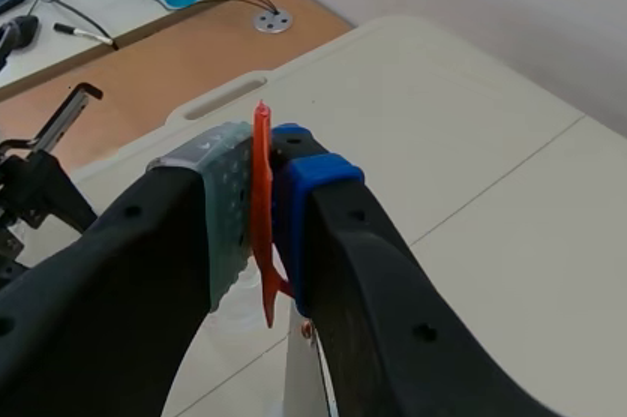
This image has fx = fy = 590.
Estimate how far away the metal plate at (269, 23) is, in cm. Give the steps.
Physical span ~ 7.5 cm
Edges: (254, 22), (293, 22)
Span in pixels = 293 - 254 = 39 px
Distance from the camera = focal length * physical span / span in pixels = 590 * 7.5 / 39 = 113.5 cm
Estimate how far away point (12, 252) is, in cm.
28.4
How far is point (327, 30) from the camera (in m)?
1.10
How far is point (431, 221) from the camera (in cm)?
52.4
